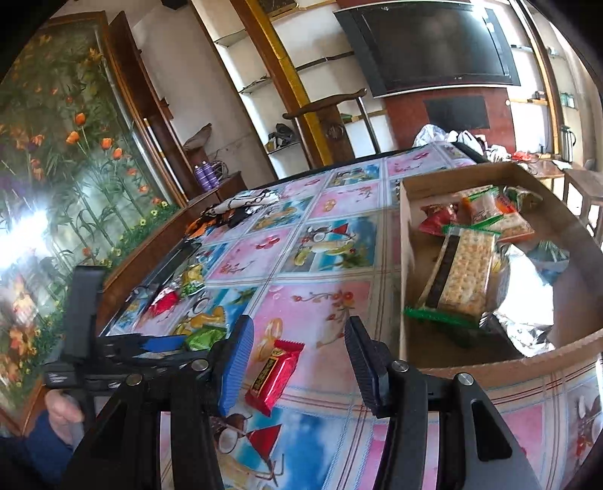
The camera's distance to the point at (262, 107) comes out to 1.414 meters.
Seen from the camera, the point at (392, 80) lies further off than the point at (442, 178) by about 0.747 meters.
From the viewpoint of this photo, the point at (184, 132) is 1.678 meters away.
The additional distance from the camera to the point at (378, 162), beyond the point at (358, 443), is 0.433 meters.
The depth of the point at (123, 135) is 1.047 meters.
